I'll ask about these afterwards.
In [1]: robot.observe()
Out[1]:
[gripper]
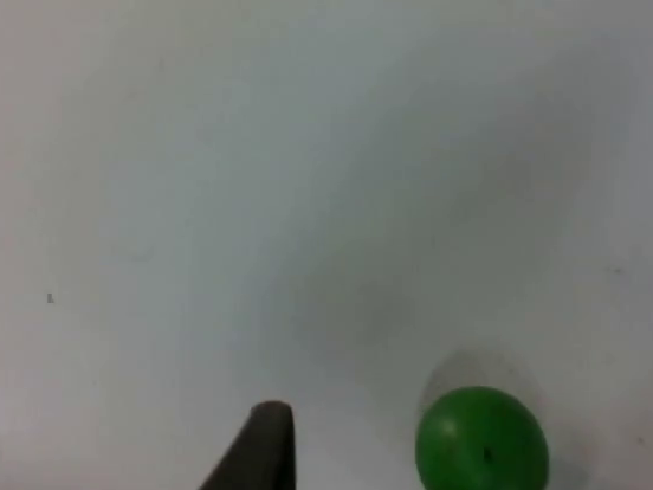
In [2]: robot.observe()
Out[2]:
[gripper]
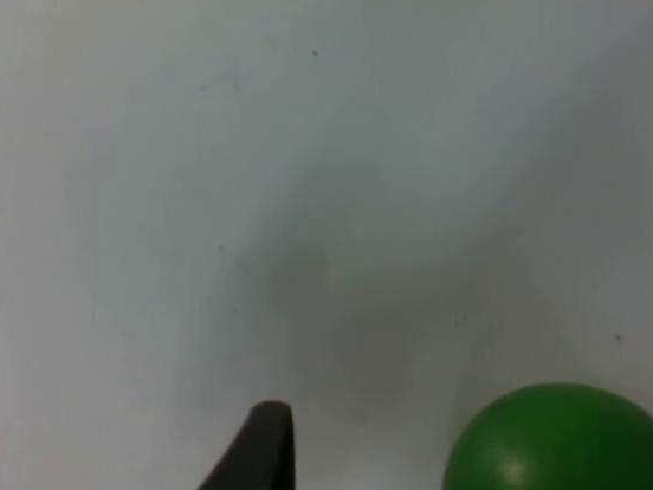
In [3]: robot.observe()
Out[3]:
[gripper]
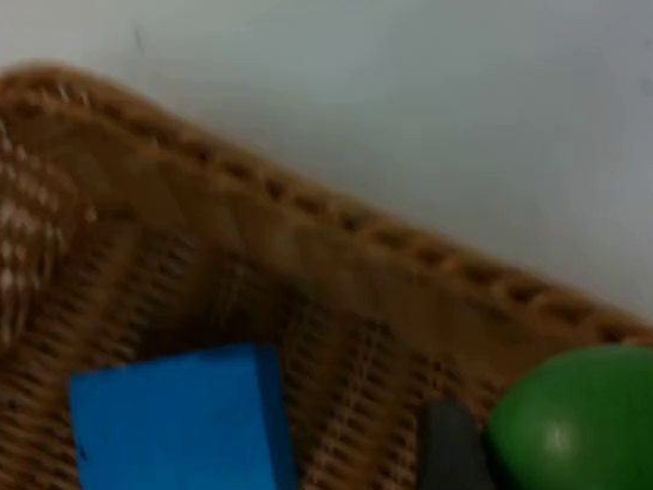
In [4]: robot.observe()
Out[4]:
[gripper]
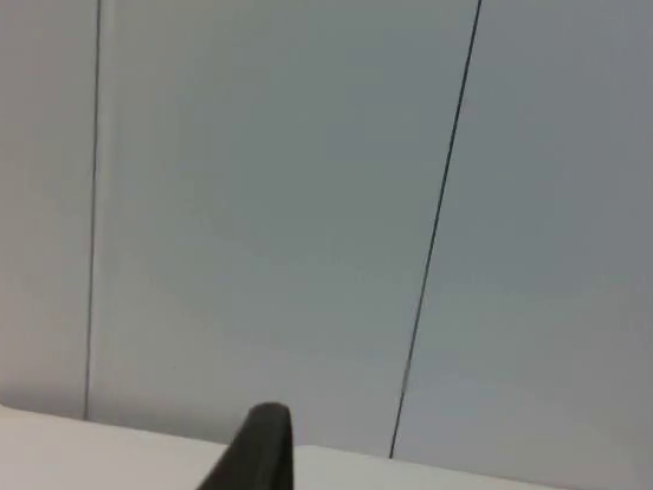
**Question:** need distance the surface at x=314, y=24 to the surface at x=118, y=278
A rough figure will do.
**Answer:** 37 centimetres

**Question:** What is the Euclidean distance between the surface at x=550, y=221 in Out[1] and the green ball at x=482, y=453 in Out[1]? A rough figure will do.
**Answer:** 10 centimetres

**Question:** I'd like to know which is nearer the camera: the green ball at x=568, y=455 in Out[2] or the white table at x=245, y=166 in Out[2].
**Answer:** The green ball

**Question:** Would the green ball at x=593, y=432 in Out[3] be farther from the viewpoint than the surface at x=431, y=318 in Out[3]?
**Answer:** No

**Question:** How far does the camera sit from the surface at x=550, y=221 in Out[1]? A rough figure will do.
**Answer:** 29 centimetres

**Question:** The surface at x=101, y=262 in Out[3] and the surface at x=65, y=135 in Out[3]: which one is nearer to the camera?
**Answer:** The surface at x=65, y=135 in Out[3]

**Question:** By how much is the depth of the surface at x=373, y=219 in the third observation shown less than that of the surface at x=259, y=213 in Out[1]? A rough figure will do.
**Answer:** 9 centimetres

